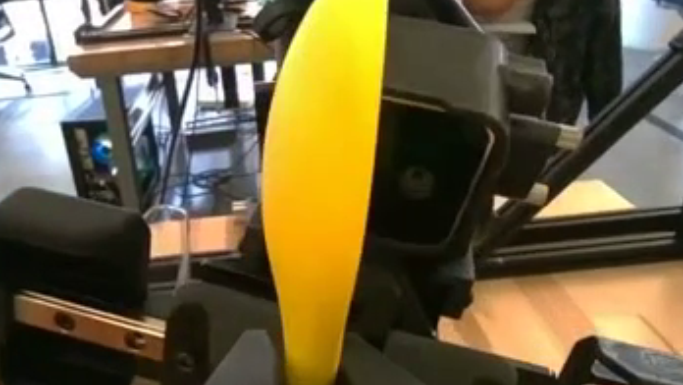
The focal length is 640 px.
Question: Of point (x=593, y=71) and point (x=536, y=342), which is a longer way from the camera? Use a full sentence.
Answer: Of the two, point (x=593, y=71) and point (x=536, y=342), the farther is point (x=593, y=71).

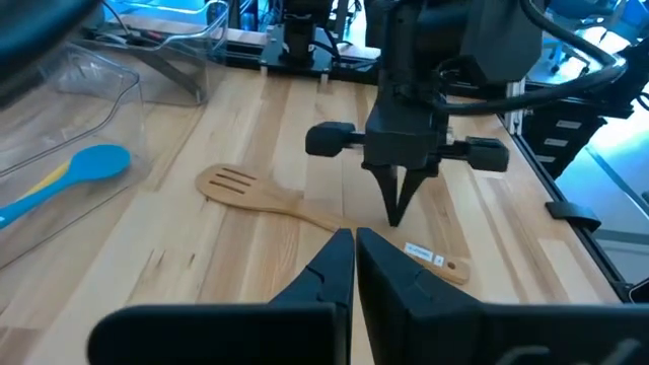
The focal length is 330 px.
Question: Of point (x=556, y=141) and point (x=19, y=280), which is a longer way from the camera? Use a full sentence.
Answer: Of the two, point (x=556, y=141) and point (x=19, y=280), the farther is point (x=556, y=141).

